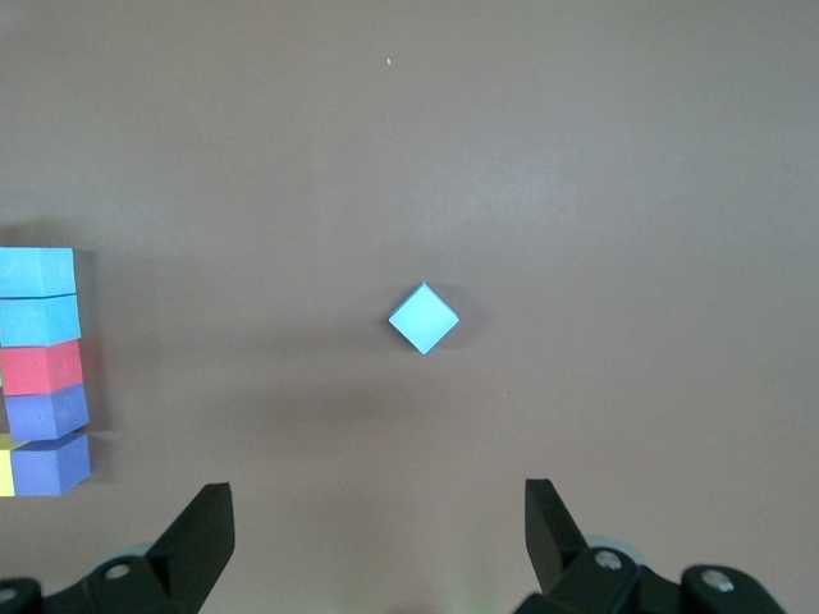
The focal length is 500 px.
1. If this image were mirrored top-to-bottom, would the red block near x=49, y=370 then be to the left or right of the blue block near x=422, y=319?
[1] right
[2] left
[2]
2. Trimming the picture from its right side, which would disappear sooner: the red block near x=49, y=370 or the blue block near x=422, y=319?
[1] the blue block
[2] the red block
[1]
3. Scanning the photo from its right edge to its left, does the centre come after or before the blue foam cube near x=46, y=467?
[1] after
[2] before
[2]
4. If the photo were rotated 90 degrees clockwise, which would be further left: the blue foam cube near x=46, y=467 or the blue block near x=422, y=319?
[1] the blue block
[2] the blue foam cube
[2]
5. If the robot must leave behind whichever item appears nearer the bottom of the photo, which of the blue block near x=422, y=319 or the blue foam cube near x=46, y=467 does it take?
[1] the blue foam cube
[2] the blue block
[2]
